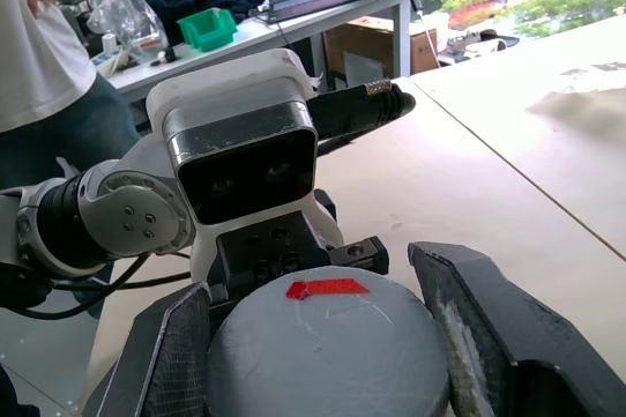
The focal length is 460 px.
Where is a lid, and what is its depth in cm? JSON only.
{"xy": [328, 375], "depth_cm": 8.2}
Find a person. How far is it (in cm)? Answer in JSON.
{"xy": [10, 65], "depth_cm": 93.9}
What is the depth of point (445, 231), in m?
0.36
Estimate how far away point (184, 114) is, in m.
0.13
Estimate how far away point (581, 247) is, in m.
0.32
